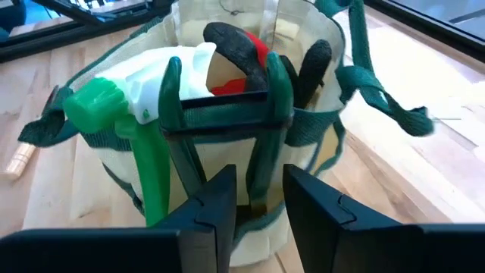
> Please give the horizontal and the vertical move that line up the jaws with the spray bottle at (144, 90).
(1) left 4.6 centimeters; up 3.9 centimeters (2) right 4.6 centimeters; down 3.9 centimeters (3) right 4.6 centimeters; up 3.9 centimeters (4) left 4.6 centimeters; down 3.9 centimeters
(1)
